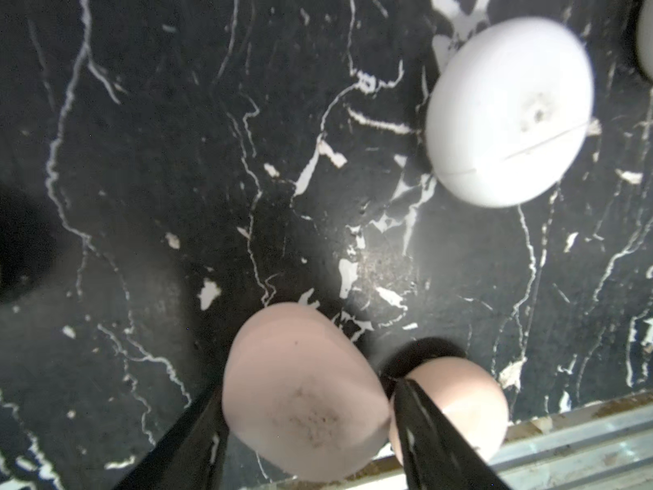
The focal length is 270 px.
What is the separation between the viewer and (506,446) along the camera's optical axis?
5.94 inches

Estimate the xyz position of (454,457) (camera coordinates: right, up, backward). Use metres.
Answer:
(0.031, -0.049, -0.069)

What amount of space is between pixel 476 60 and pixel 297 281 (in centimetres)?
8.3

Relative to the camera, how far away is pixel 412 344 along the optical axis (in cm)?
11.8

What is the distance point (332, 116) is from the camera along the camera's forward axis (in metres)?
0.086

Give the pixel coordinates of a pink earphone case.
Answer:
(305, 425)

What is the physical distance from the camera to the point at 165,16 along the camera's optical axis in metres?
0.070

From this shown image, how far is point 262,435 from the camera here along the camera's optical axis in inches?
3.19

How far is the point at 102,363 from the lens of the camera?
0.091 m

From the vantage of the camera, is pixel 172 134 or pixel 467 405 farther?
pixel 467 405

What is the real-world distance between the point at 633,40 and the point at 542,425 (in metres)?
0.170

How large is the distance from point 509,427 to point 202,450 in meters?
0.159

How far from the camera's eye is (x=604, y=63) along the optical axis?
0.103 meters

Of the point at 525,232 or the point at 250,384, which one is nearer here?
the point at 250,384

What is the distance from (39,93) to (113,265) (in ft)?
0.153

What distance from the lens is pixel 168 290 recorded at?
89mm

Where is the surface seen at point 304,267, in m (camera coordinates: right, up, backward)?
(-0.008, -0.007, -0.098)
